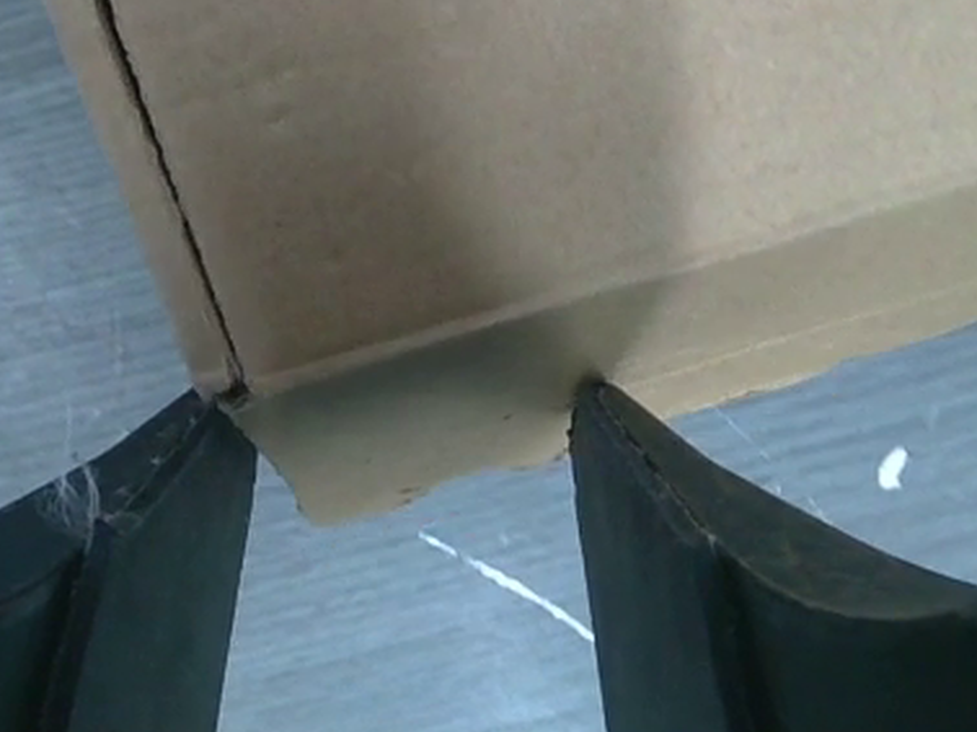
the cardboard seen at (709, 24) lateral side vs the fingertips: right
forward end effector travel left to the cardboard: 2.0 centimetres
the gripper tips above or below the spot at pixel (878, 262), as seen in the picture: below
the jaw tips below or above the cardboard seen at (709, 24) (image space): below
